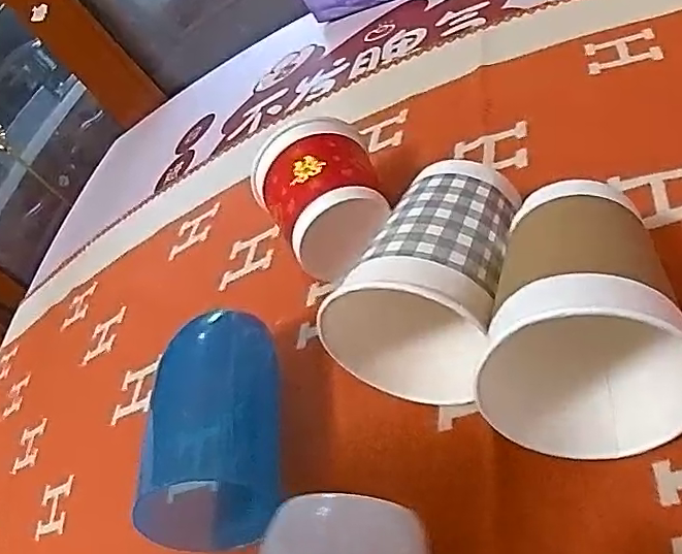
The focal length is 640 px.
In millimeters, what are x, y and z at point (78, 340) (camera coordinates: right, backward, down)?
(-253, -570, 43)

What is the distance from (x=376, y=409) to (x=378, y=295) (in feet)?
0.215

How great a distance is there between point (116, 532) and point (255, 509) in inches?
6.21

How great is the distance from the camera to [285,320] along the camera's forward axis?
0.374 m

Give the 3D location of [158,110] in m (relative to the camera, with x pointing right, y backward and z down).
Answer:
(-0.293, -0.940, -0.266)

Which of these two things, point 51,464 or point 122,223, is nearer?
point 51,464

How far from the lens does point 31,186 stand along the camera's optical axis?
5.174 ft

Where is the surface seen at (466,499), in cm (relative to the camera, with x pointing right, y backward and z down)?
(4.8, -23.0, 8.6)

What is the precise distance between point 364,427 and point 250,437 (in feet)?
0.176

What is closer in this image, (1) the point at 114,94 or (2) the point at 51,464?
(2) the point at 51,464

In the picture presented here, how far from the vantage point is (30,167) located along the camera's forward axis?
1.613 m

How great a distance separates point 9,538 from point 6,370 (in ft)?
0.900

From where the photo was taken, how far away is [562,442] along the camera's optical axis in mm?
208

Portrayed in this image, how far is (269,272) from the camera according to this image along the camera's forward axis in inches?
16.52

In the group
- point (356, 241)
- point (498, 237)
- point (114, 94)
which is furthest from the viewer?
point (114, 94)

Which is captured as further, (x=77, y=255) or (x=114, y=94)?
(x=114, y=94)

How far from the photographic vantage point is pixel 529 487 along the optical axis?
21.7 centimetres

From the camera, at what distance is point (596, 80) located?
14.15 inches

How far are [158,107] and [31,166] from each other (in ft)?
2.829

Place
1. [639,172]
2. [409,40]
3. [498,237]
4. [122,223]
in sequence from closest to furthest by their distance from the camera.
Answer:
1. [498,237]
2. [639,172]
3. [409,40]
4. [122,223]

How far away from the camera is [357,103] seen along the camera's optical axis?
512 mm

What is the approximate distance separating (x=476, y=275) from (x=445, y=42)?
1.111 ft

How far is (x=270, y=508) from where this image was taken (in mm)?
263
